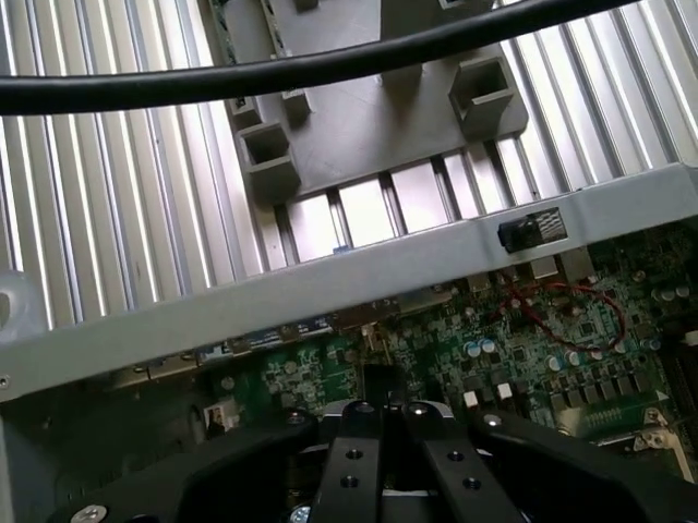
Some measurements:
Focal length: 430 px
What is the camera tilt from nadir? 10°.
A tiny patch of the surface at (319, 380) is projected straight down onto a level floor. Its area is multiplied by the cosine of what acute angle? 1°.
